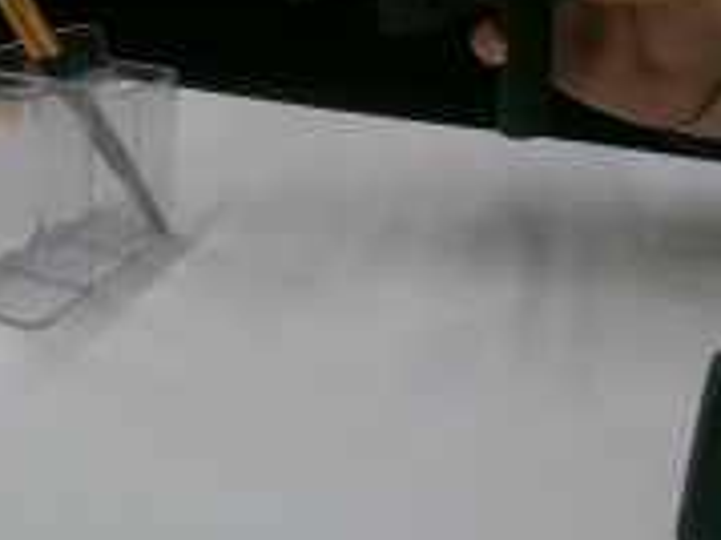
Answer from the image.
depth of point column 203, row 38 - 120 cm
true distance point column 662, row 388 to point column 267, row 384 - 16 cm
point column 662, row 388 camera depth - 38 cm
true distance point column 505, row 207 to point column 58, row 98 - 29 cm
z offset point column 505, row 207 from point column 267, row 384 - 20 cm
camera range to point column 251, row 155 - 58 cm
